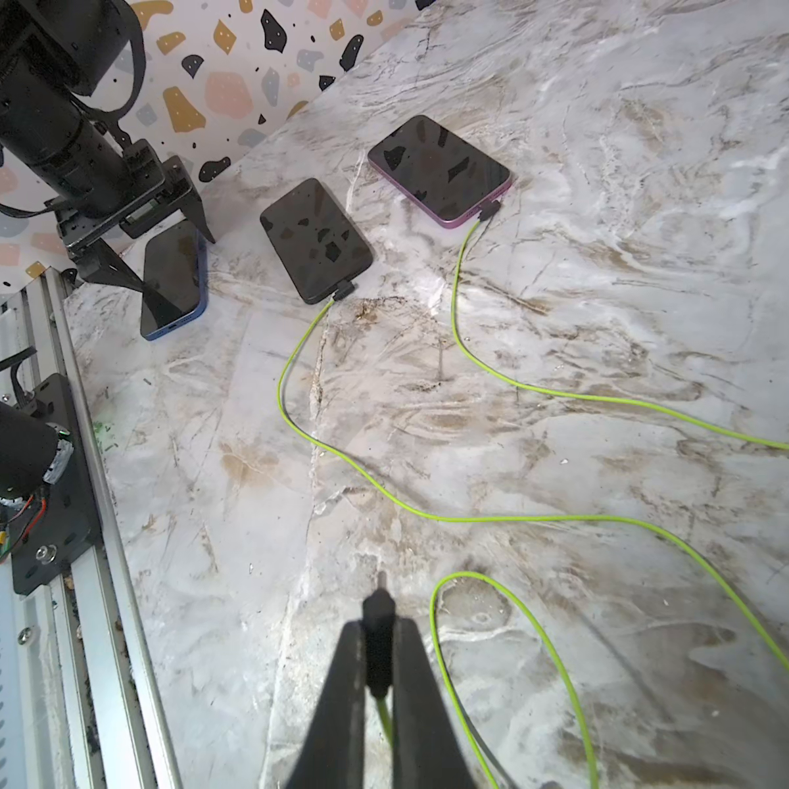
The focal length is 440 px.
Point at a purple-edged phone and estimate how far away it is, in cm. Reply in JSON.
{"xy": [448, 176], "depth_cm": 38.8}
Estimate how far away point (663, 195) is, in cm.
31.5
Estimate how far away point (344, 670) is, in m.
0.078
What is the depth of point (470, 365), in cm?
30.0
